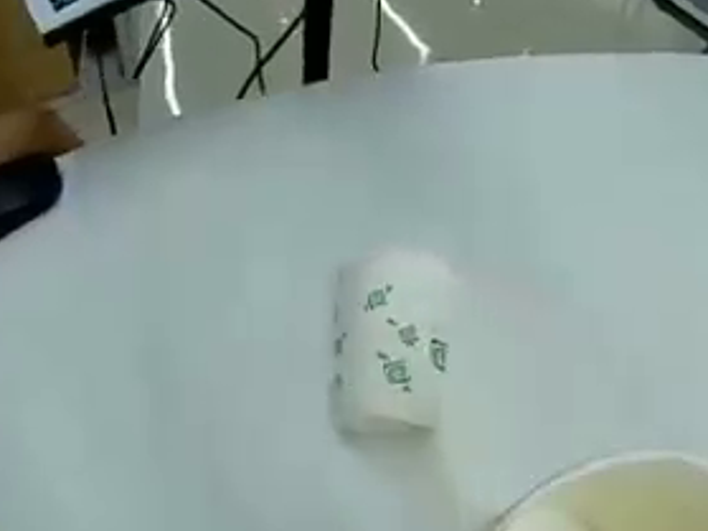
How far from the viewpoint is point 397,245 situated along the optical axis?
1.206 feet

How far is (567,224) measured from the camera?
0.394 meters

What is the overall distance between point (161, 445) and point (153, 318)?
0.083m

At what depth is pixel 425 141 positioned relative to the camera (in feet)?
1.439

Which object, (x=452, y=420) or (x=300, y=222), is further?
(x=300, y=222)

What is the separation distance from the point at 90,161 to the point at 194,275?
6.47 inches

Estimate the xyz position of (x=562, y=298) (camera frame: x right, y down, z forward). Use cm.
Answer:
(14.4, 2.2, 35.0)

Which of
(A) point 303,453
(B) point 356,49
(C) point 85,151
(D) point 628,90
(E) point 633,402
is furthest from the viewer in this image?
(B) point 356,49

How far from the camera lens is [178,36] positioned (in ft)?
6.093

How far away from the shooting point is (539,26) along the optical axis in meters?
2.167

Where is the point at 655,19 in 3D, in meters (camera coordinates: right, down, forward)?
(1.667, -1.483, 2.496)

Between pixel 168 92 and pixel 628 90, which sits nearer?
pixel 628 90

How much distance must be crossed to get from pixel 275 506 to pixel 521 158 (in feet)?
1.104

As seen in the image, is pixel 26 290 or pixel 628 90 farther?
pixel 628 90

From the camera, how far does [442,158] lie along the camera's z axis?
427 millimetres

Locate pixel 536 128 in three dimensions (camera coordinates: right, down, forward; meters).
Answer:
(0.166, -0.130, 0.465)

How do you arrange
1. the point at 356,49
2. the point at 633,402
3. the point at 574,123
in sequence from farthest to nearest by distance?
the point at 356,49, the point at 574,123, the point at 633,402

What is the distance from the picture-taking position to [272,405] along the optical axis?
0.964 ft

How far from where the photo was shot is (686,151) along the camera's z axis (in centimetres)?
47.9

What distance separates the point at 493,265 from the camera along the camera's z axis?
0.363 meters

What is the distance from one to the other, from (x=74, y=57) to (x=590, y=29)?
7.370ft

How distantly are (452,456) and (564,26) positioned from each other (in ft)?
8.109

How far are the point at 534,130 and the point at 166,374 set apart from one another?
37.2 centimetres
